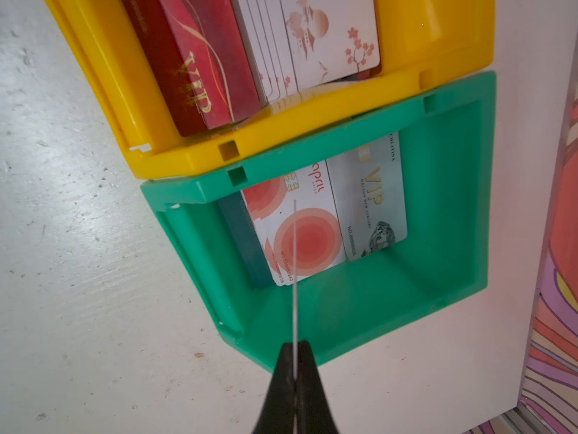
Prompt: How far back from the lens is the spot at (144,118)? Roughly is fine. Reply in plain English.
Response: The z-distance from the camera to the spot at (144,118) is 12 cm.

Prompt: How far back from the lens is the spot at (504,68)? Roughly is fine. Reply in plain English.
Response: The z-distance from the camera to the spot at (504,68) is 19 cm.

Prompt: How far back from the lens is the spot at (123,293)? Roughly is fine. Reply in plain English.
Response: The z-distance from the camera to the spot at (123,293) is 19 cm.

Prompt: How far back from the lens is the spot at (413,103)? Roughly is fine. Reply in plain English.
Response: The z-distance from the camera to the spot at (413,103) is 10 cm.

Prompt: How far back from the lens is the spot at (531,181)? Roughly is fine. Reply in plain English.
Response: The z-distance from the camera to the spot at (531,181) is 24 cm.

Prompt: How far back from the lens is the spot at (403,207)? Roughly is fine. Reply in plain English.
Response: The z-distance from the camera to the spot at (403,207) is 19 cm.

